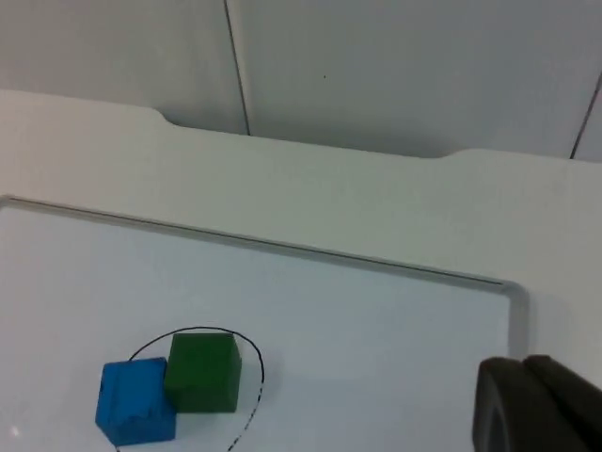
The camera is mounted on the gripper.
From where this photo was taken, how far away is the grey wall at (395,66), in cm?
62.8
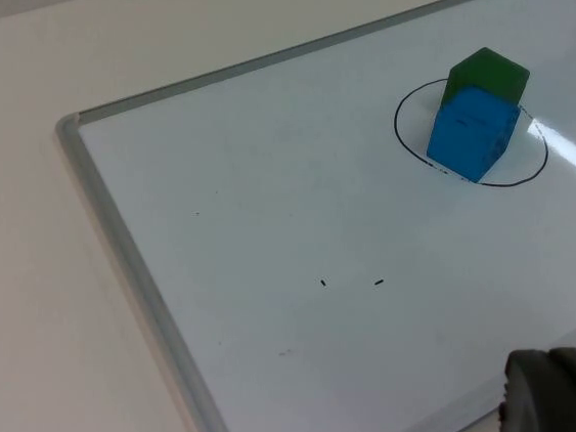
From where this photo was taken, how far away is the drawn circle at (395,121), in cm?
56.9
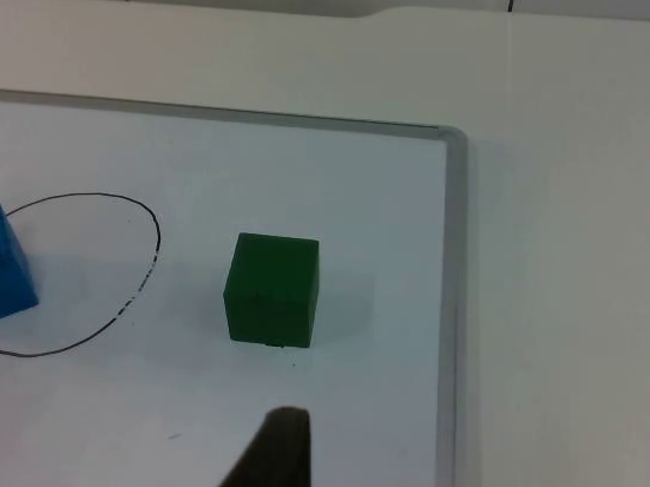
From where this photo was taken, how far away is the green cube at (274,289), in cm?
41.3
